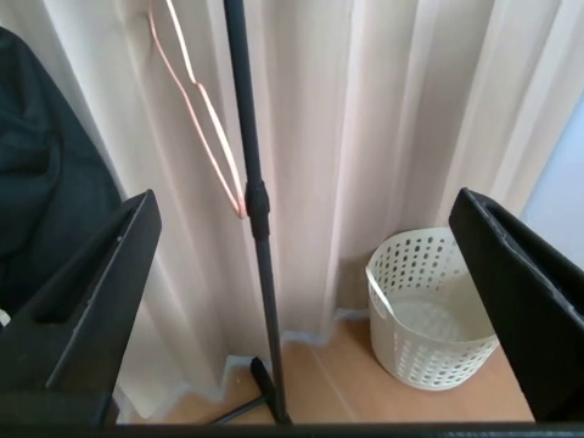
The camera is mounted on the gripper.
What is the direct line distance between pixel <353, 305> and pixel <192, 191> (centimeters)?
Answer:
Approximately 77.4cm
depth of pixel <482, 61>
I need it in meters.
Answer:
Approximately 0.865m
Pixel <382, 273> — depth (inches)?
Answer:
Approximately 49.5in
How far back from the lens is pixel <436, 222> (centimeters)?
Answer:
Approximately 120.3cm
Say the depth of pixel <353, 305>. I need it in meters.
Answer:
Approximately 1.362m
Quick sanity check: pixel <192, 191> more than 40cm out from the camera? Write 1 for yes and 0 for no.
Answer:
1
